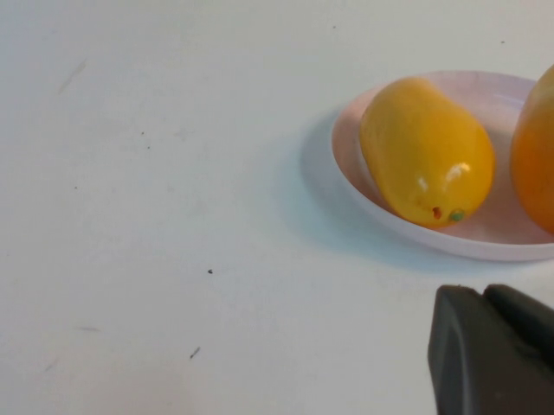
Prompt: What's the fruit seen at (426, 161)'s width (inches)? Number only.
Response: 2.5

Prompt: Checking: how far is the fruit seen at (426, 161) from the pink plate seen at (485, 246) (inches)? Number only.
Response: 2.1

